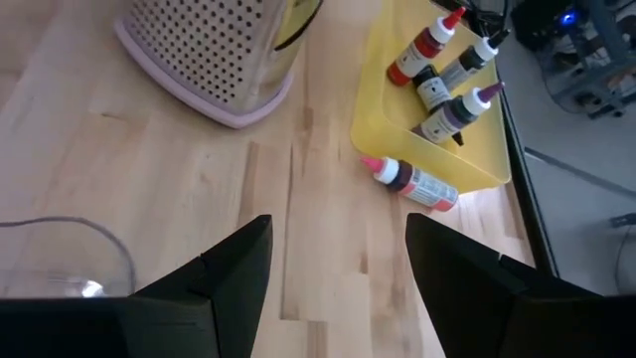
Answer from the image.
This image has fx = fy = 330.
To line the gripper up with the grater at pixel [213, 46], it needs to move 0.086 meters left.
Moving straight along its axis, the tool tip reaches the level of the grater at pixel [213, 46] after 0.158 meters.
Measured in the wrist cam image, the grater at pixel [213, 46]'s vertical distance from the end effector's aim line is 0.062 meters up.
